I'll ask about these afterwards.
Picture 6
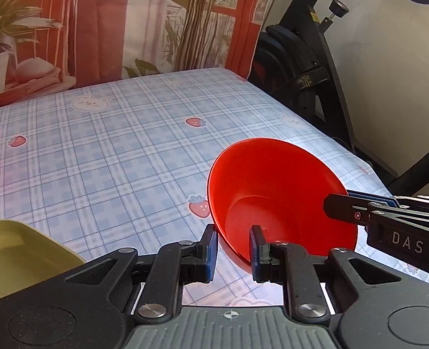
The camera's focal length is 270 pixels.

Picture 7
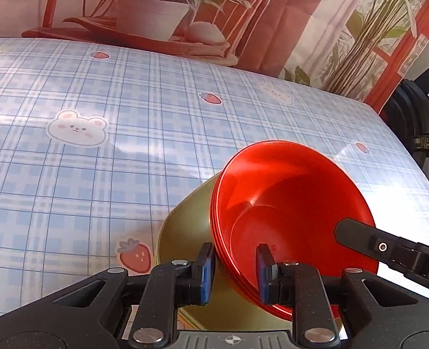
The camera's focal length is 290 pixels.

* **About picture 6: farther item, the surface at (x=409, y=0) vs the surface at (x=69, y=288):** the surface at (x=409, y=0)
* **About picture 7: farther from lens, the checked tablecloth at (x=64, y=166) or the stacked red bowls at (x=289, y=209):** the checked tablecloth
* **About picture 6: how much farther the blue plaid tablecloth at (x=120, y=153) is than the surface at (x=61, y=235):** 9.7cm
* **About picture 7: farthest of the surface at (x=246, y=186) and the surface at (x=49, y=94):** the surface at (x=49, y=94)
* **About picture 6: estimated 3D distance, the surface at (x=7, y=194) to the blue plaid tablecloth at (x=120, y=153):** 15.7cm
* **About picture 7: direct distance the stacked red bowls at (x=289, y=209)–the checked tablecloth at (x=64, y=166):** 20.2cm
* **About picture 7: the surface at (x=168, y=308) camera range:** 7.1cm
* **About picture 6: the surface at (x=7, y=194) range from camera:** 24.9cm
